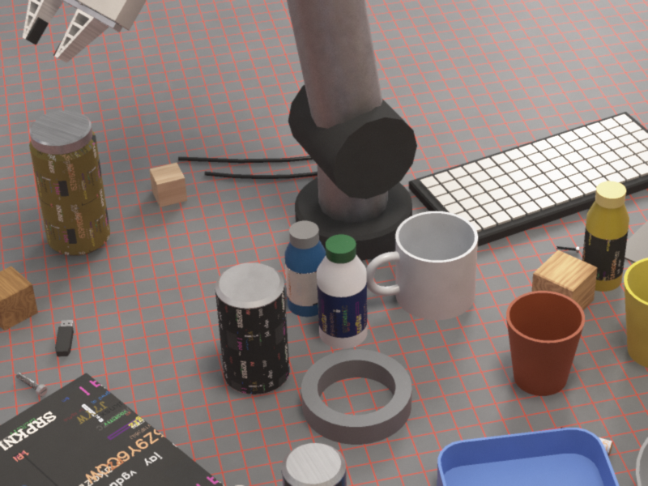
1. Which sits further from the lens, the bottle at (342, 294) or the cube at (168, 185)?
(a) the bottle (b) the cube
b
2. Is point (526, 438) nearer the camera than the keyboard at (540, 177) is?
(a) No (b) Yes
b
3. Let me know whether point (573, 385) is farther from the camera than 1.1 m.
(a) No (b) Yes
b
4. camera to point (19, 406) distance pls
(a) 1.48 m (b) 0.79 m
a
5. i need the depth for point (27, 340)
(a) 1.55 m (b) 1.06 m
a
